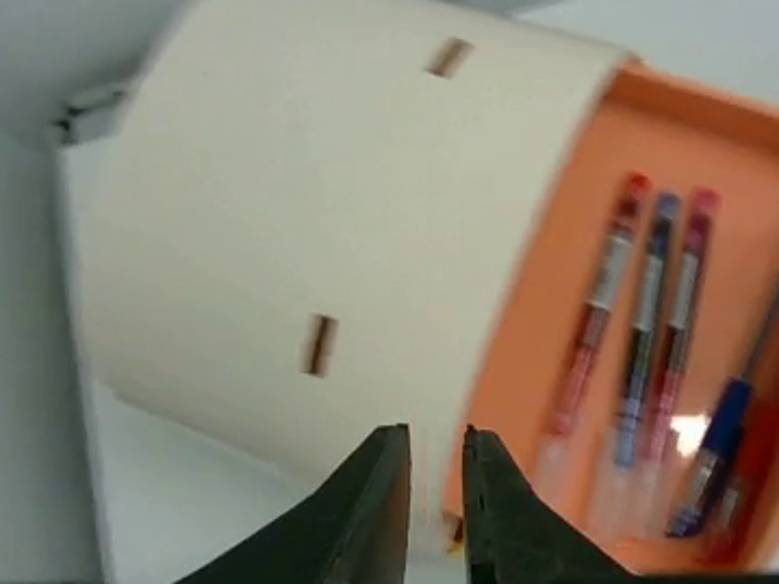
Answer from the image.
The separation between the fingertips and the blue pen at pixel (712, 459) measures 20 cm.
